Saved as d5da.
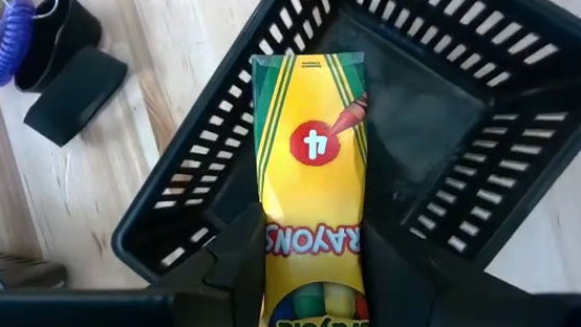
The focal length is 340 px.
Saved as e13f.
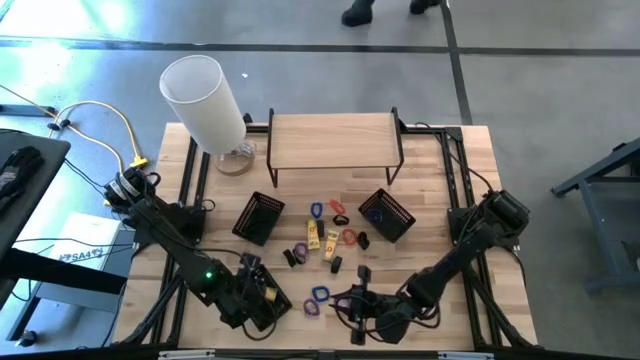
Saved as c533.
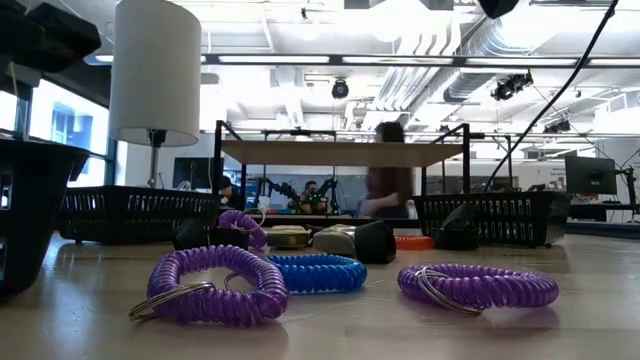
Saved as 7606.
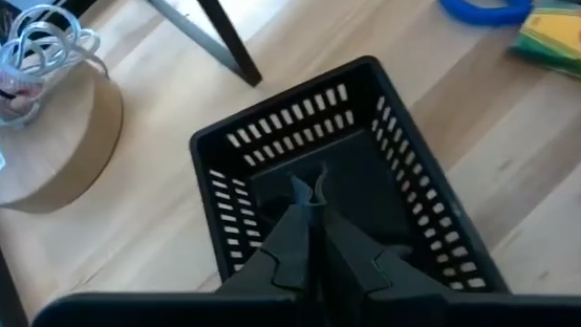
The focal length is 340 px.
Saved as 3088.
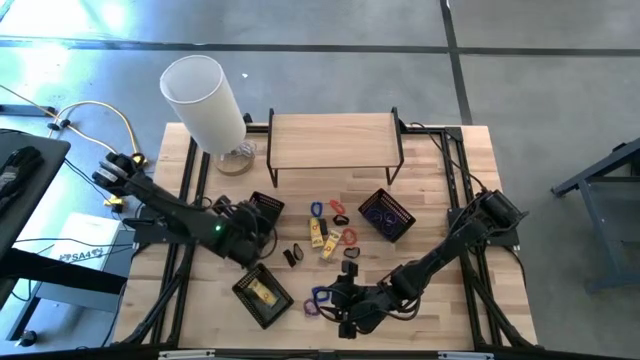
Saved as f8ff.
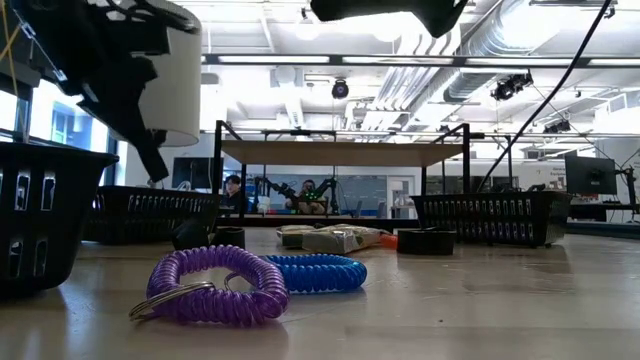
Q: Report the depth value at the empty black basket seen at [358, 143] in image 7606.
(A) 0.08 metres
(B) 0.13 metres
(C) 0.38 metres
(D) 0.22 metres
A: (D)
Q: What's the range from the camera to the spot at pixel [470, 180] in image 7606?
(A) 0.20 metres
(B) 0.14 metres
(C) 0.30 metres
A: (A)
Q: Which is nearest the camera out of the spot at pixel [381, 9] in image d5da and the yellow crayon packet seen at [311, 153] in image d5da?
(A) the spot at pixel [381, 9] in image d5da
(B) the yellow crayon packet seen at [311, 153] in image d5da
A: (B)
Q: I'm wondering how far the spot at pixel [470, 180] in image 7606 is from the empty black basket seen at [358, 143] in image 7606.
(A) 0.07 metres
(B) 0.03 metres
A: (A)
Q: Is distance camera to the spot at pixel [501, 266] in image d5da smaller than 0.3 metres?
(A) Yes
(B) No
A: (A)
